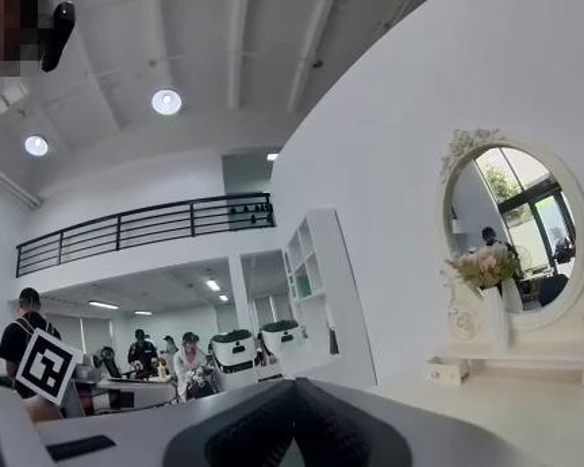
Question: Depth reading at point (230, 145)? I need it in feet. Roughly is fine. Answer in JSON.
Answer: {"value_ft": 14}

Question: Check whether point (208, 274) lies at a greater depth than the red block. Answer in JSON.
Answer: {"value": null}

